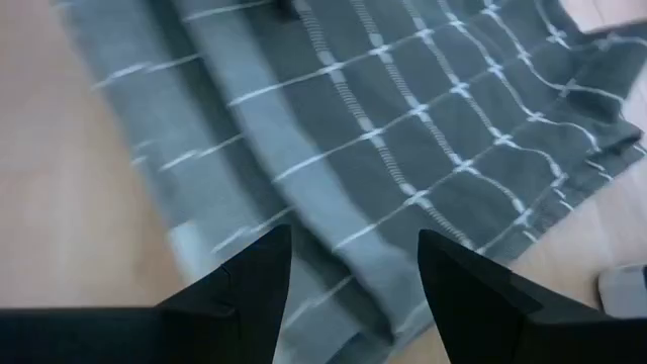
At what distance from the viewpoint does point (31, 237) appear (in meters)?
0.10

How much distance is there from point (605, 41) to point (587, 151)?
0.09 m

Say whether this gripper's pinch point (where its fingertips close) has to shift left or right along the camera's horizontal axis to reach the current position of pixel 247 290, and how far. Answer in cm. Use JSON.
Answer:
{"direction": "left", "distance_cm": 2.6}

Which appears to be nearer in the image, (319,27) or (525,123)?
(319,27)

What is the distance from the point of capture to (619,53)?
20.2cm

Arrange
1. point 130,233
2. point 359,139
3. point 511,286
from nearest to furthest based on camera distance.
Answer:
point 511,286 < point 130,233 < point 359,139

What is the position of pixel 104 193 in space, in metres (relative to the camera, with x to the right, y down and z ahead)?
(-0.078, 0.003, 0.114)

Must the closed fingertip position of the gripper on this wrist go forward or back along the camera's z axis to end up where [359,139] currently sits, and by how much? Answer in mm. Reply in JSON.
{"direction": "forward", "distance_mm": 46}

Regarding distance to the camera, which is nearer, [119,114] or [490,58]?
[119,114]

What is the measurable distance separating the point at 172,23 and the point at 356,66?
0.09 m

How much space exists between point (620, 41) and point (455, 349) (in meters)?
0.24

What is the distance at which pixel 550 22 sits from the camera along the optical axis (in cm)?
22.2

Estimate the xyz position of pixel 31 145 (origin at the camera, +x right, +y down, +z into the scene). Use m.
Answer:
(-0.102, -0.013, 0.112)

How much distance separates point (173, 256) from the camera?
4.52 inches

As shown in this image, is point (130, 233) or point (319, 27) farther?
point (319, 27)

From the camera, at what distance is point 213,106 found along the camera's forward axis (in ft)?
0.45

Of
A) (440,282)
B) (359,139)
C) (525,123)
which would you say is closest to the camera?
(440,282)

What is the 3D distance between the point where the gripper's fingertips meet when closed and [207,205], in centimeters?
5.8

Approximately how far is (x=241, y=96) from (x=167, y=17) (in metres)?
0.05

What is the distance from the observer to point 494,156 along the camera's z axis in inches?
6.79

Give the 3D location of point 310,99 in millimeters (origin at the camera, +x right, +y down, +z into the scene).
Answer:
(-7, -39, 152)

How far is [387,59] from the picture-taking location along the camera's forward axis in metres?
0.17

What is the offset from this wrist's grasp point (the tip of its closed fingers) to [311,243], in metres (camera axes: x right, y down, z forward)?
(-0.016, 0.005, 0.022)

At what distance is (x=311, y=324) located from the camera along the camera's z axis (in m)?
0.12

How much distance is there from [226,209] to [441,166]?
0.342ft

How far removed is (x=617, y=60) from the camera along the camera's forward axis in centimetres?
20.1

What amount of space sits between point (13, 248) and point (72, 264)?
0.057 feet
